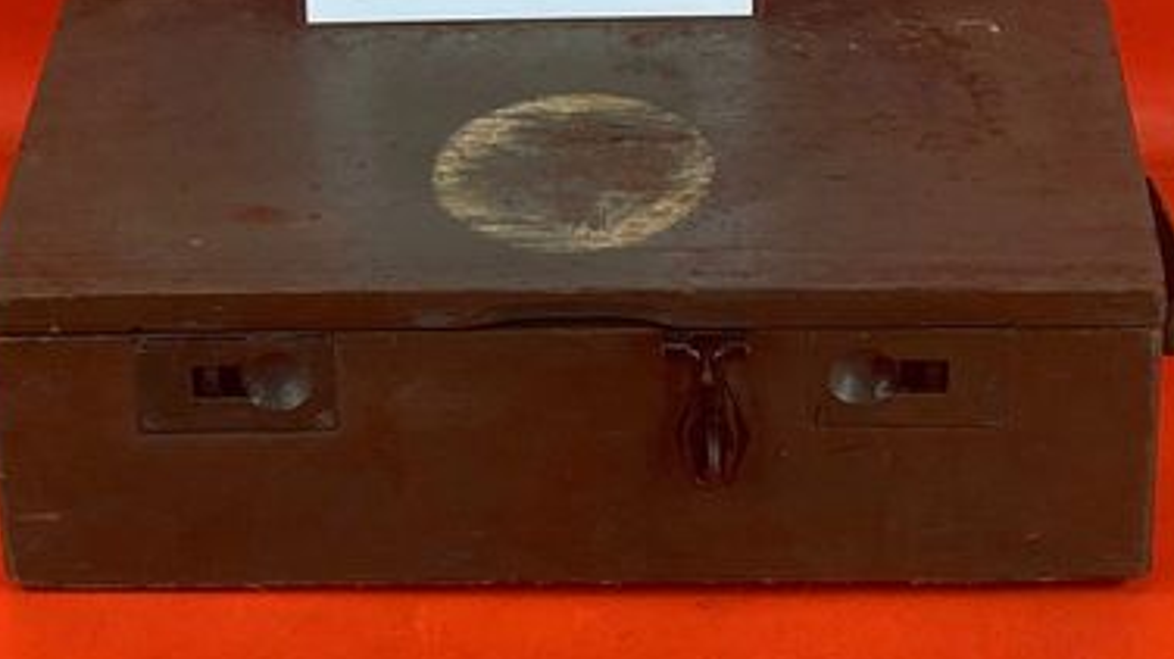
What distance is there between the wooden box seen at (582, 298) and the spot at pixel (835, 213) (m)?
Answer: 0.1m
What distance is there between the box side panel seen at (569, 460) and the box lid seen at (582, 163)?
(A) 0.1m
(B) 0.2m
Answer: (A)
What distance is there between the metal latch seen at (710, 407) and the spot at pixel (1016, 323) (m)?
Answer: 0.1m
